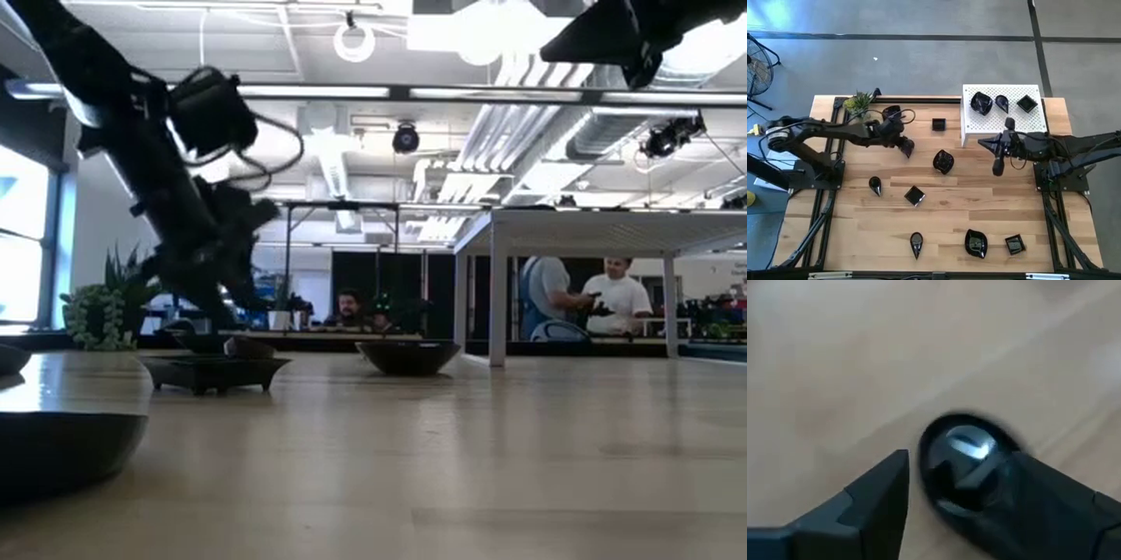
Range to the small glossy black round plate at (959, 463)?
0.129 meters
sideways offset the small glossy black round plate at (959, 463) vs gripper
left 0.001 meters
